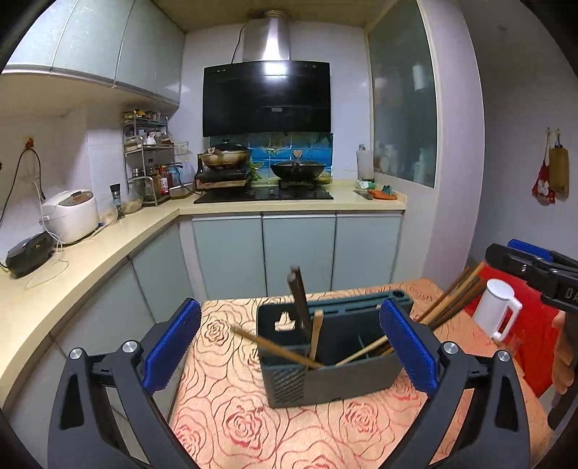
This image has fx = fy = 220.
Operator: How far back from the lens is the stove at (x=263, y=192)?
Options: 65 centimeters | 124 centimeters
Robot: 124 centimeters
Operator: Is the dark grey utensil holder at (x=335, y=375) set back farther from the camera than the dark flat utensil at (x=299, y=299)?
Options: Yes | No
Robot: Yes
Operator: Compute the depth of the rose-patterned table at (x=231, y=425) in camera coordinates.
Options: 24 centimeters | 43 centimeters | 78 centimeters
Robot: 24 centimeters
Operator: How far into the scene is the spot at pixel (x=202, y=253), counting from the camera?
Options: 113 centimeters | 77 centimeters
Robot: 113 centimeters
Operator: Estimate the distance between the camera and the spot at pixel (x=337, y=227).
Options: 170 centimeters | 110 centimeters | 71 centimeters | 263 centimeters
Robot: 110 centimeters
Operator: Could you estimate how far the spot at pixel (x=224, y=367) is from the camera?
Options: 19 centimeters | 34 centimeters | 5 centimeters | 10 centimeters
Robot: 34 centimeters
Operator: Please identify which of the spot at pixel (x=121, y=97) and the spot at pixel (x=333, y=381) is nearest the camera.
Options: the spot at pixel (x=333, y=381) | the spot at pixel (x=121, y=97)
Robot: the spot at pixel (x=333, y=381)
